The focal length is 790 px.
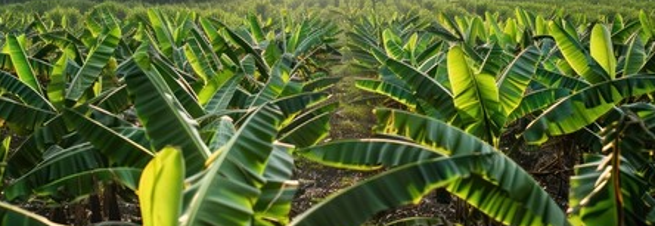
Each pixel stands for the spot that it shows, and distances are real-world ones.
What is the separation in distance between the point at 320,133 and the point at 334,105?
0.39 m

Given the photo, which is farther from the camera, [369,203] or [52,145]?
[52,145]

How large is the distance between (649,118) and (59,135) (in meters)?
2.54

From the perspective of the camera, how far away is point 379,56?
606cm

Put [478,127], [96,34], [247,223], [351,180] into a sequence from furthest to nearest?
[96,34]
[351,180]
[478,127]
[247,223]

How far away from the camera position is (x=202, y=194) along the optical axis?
223 cm

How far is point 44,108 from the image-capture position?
165 inches

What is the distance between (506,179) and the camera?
247 cm

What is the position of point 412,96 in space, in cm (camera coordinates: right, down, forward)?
(52, -10, 478)

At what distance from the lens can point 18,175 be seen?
11.7ft

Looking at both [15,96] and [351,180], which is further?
[351,180]

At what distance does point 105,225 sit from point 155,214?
1.12m

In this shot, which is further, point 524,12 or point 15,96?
point 524,12

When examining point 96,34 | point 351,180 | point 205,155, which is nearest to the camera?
point 205,155

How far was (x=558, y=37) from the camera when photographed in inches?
187

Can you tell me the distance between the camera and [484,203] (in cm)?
272

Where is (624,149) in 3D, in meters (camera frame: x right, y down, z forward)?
(1.19, 0.15, 3.14)

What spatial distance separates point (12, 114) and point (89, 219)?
1967mm

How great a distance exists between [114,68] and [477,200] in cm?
353

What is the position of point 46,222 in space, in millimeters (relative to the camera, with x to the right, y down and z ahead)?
(-780, 303, 2185)

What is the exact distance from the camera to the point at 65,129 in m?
3.60

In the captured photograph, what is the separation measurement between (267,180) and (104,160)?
3.58ft

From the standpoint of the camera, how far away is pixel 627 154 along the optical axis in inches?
131
